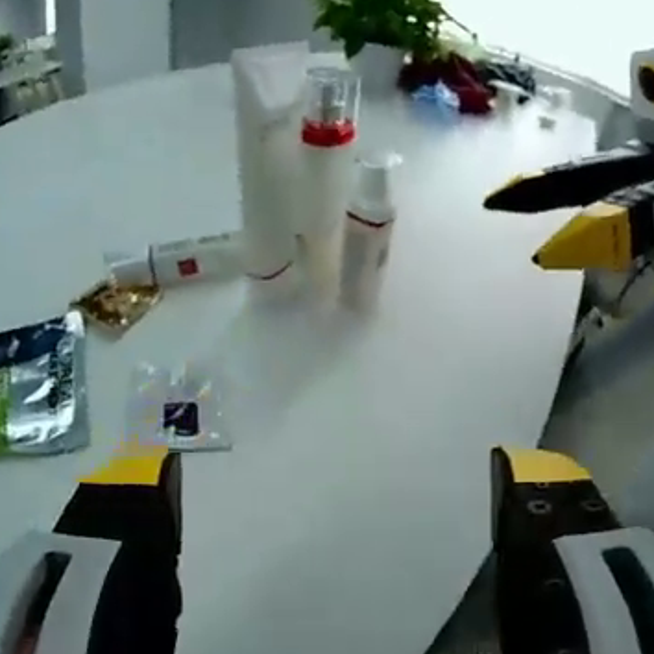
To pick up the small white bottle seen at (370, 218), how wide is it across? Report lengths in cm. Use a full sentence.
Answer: From the image, the width of the small white bottle seen at (370, 218) is estimated at 3.1 cm.
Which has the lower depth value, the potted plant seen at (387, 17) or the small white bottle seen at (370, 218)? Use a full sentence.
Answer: Between the potted plant seen at (387, 17) and the small white bottle seen at (370, 218), the one closer to the camera is the small white bottle.
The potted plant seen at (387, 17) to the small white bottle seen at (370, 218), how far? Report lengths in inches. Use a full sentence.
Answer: Between the potted plant seen at (387, 17) and the small white bottle seen at (370, 218), the distance is 29.6 in.
